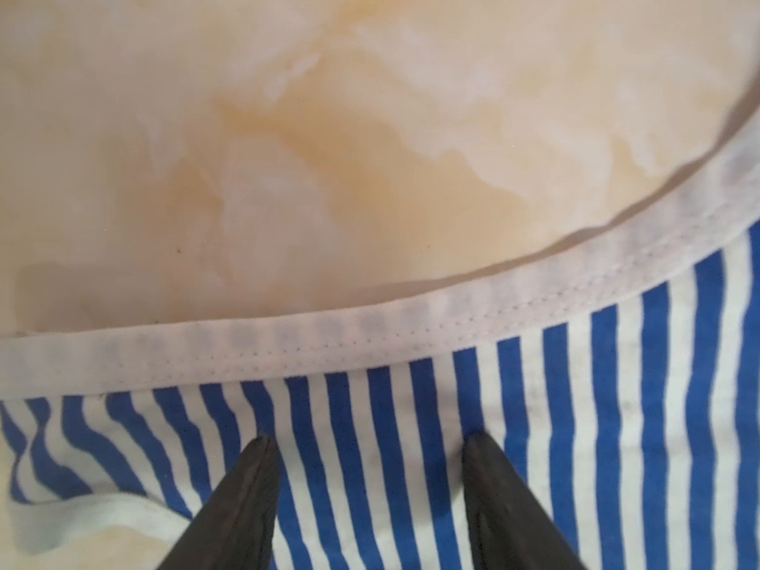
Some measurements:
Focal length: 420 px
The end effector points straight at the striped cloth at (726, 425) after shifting 0.079m right and 0.011m up.
